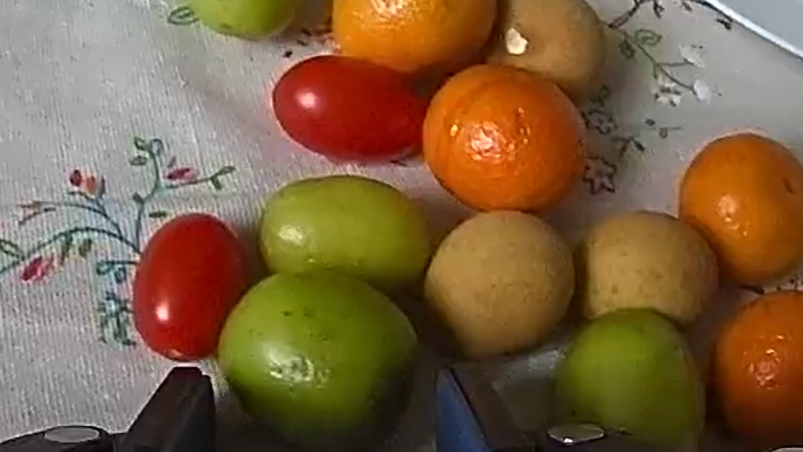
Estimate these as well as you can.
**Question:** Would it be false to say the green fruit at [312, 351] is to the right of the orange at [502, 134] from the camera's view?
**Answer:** yes

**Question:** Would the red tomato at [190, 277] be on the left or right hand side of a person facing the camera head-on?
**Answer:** right

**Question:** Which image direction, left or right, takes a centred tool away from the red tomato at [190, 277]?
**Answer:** right

